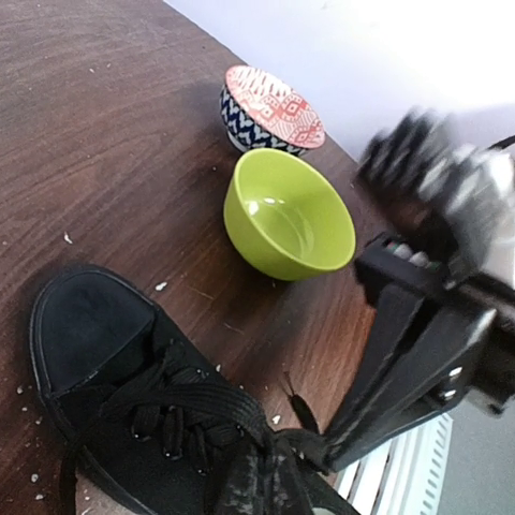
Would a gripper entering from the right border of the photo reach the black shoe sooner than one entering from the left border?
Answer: No
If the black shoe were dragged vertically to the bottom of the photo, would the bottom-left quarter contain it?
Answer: Yes
